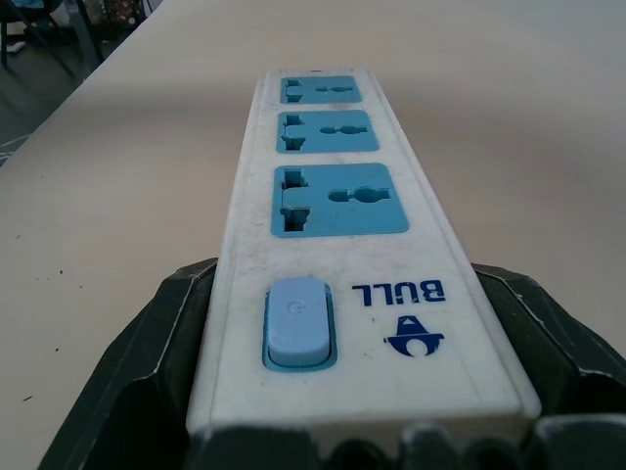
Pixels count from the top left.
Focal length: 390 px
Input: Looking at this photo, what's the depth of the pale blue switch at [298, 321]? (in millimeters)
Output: 67
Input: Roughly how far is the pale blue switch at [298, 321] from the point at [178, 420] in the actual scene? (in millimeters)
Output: 25
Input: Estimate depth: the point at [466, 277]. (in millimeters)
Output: 76
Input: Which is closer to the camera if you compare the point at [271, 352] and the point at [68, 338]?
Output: point at [271, 352]
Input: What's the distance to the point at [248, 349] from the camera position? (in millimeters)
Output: 66
